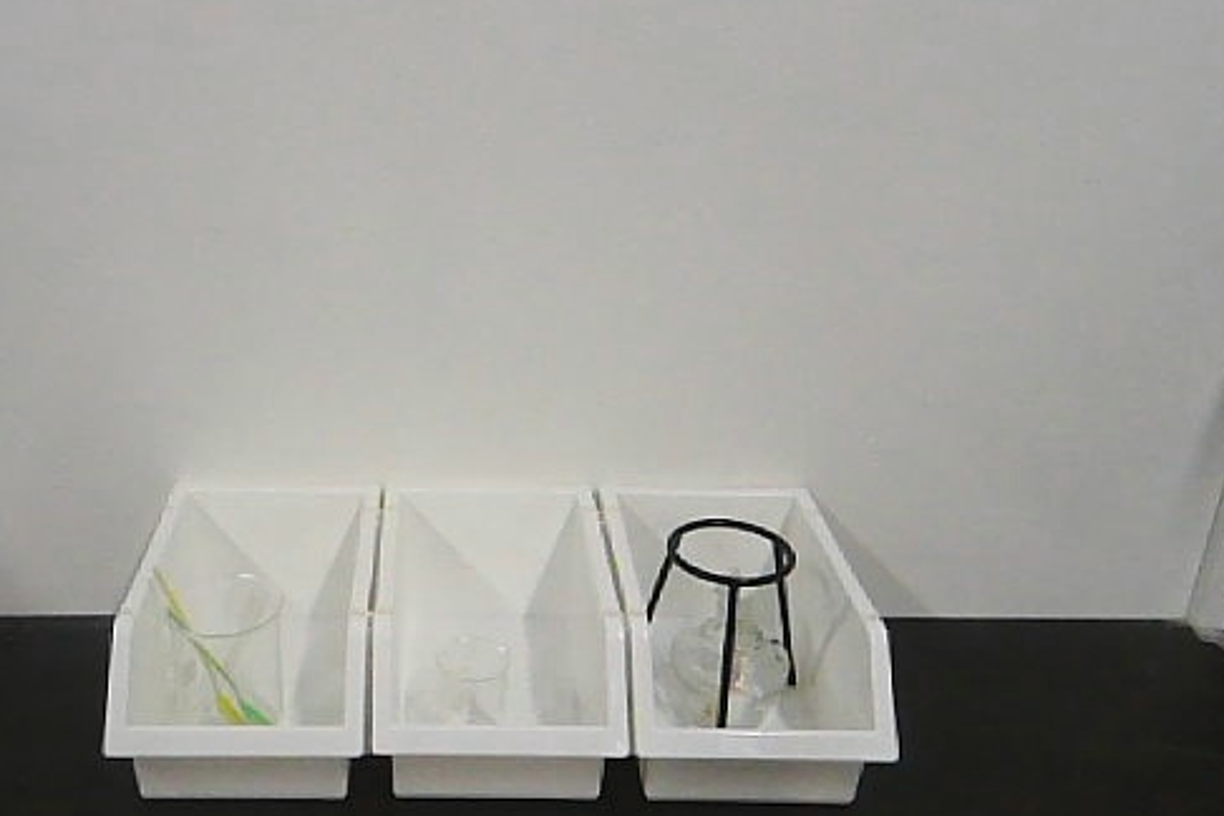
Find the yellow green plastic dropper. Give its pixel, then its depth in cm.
(232, 698), 84.0 cm
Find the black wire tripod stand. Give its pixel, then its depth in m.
(729, 552), 0.920 m
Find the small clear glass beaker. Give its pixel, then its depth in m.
(469, 668), 0.885 m
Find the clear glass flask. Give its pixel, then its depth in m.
(693, 625), 0.947 m
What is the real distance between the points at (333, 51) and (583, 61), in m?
0.160
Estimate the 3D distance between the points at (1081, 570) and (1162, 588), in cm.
6.5
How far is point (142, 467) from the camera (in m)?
0.911
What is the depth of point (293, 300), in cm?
86.1
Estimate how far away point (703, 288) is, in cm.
85.6
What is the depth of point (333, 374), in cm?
88.7
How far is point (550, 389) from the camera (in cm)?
89.0
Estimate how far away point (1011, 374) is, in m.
0.891
